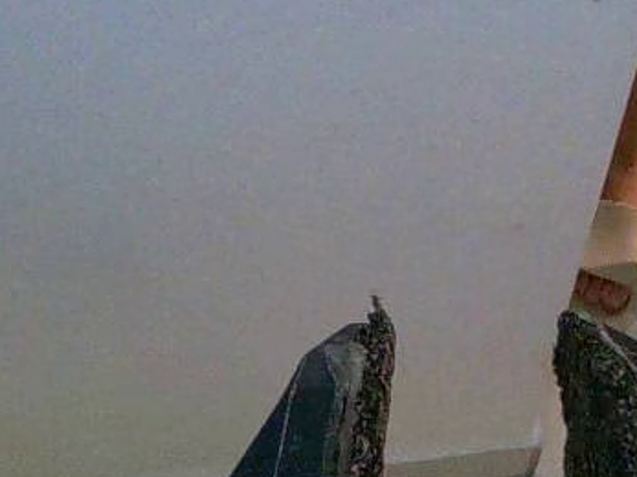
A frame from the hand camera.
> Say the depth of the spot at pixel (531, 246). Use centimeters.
40.1 cm
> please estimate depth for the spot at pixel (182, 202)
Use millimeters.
364 mm
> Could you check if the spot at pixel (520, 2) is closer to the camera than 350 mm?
yep
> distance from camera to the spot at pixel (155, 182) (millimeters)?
352 mm
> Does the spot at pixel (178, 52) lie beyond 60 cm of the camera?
nope
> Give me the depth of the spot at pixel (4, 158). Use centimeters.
33.8 cm
